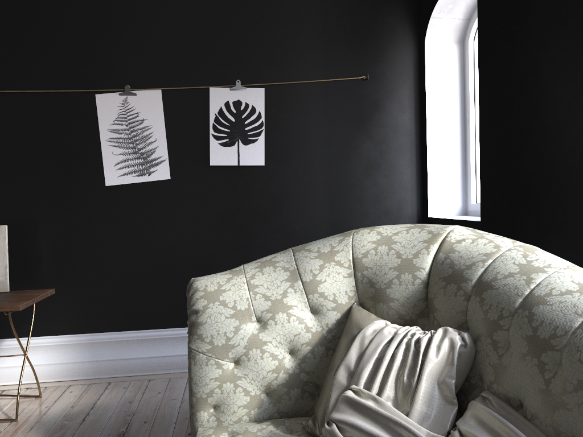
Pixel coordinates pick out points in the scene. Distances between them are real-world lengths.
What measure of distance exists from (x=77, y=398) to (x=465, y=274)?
2.75m

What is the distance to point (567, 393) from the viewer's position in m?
1.18

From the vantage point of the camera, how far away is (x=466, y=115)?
3801mm

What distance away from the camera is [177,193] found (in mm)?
3721

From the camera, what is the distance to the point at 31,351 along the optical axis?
3652 mm

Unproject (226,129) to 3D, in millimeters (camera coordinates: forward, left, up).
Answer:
(3719, 480, 731)

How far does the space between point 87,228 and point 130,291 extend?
0.55m

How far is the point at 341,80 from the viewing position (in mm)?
3808

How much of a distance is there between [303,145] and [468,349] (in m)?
2.52

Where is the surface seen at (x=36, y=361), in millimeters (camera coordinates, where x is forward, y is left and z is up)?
(3660, 1847, -961)

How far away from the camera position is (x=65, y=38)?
141 inches

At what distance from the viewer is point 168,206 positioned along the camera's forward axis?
372cm

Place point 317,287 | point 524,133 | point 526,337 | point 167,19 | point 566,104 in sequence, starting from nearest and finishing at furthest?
point 526,337 → point 317,287 → point 566,104 → point 524,133 → point 167,19

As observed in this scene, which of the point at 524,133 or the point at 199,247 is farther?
the point at 199,247

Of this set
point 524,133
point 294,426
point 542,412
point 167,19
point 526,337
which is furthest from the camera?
point 167,19

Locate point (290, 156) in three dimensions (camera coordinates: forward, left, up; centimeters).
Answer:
(380, 1, 54)

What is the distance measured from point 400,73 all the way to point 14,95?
2.81m

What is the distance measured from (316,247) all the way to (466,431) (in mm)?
960

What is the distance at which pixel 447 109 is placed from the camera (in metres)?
3.82

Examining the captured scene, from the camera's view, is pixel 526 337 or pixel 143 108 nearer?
pixel 526 337

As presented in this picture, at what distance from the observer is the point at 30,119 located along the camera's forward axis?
11.8ft

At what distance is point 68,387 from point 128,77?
2.24 metres
